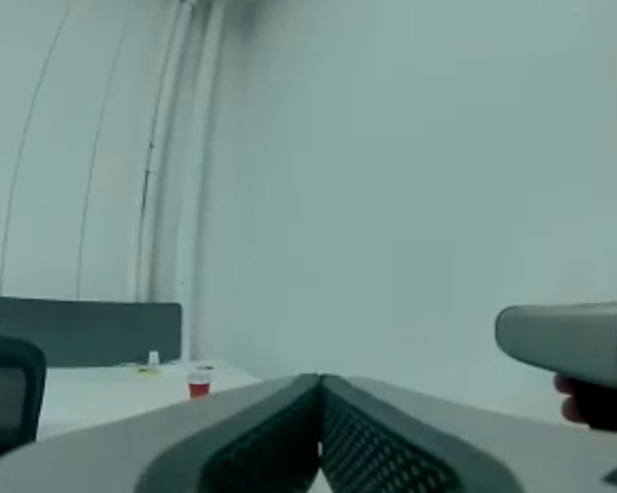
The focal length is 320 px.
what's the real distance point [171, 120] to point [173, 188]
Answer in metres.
About 0.341 metres.
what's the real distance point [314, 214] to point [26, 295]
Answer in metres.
About 1.157 metres.
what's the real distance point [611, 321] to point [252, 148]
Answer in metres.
About 1.525 metres.
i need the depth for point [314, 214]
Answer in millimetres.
Around 1116 millimetres.
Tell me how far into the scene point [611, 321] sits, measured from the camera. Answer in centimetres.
Around 8.9 centimetres.
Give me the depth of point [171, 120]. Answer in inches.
About 56.0 inches from the camera.
